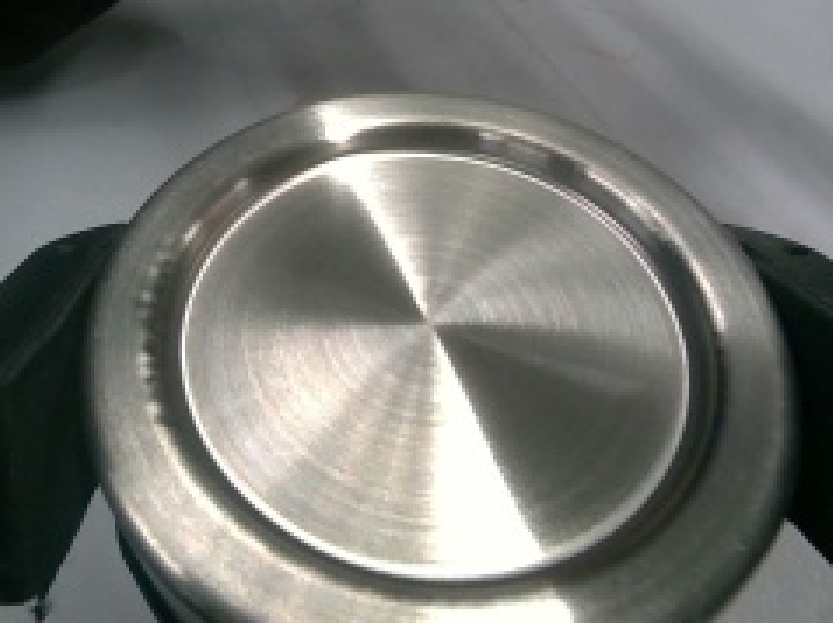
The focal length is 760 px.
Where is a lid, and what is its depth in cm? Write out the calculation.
Position in the image: (442, 379)
Endpoints: (92, 369), (785, 369)
Size in the image = 785 - 92 = 693 px
True size ≈ 6.4 cm
Distance from the camera = focal length × true size / size in the image = 760 × 6.4 / 693 = 7.0 cm
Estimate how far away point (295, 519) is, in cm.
6.3
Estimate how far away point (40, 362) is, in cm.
6.8
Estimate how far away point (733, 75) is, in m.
0.240
